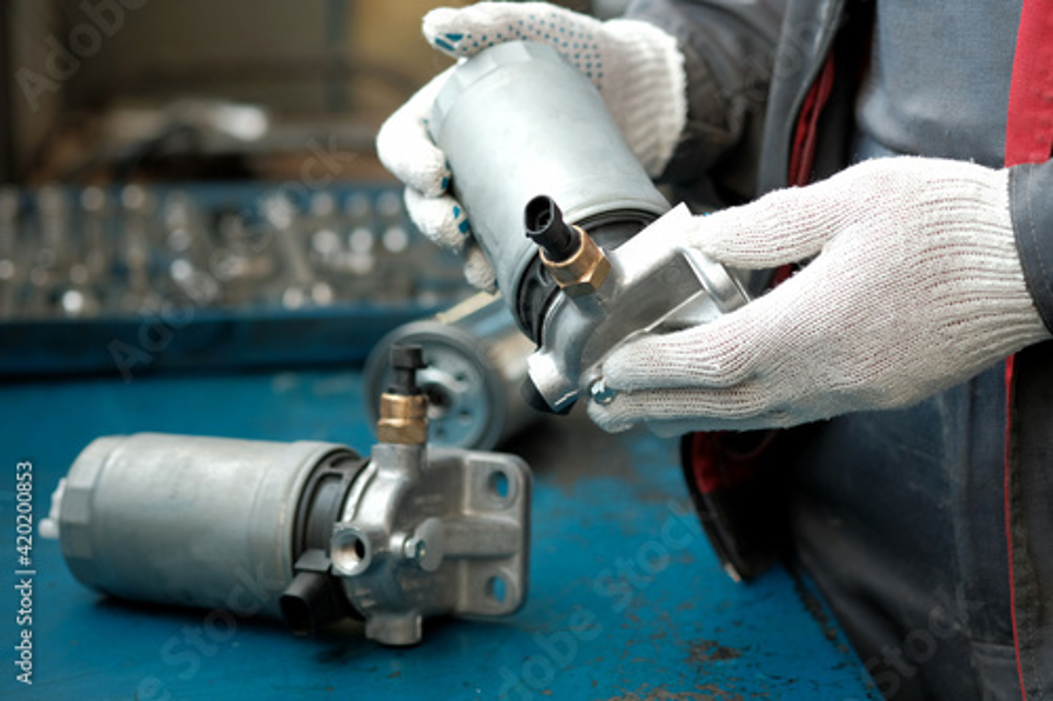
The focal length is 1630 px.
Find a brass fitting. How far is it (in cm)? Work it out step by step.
Position in the image: (580, 268)
Endpoints: (557, 283), (605, 255)
Size in the image = √((605 − 557)² + (283 − 255)²) = 56 px
True size ≈ 2.4 cm
Depth = focal length × true size / size in the image = 1630 × 2.4 / 56 = 69.9 cm
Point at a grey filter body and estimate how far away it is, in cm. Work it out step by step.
Position in the image: (573, 215)
Endpoints: (481, 55), (611, 396)
Size in the image = √((611 − 481)² + (396 − 55)²) = 365 px
True size ≈ 17.5 cm
Depth = focal length × true size / size in the image = 1630 × 17.5 / 365 = 78.2 cm
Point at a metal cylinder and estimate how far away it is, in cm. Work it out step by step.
Position in the image: (188, 518)
Endpoints: (60, 523), (352, 455)
Size in the image = √((352 − 60)² + (523 − 455)²) = 300 px
True size ≈ 15.7 cm
Depth = focal length × true size / size in the image = 1630 × 15.7 / 300 = 85.3 cm
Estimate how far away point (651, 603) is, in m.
0.92
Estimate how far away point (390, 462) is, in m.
0.84
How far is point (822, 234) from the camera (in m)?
0.72
